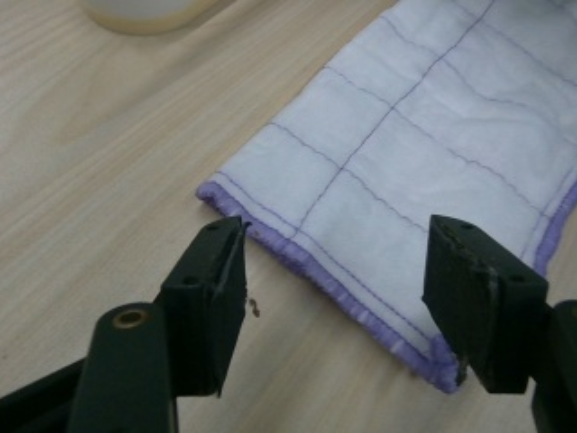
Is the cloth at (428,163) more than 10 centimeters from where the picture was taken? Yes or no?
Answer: yes
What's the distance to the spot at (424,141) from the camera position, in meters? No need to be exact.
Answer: 0.19 meters
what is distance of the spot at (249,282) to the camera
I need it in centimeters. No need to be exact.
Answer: 15 centimeters
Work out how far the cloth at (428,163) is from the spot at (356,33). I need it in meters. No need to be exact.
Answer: 0.09 meters
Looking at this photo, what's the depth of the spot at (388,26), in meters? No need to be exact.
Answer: 0.21 meters
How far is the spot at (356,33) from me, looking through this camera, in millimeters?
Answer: 217 millimeters
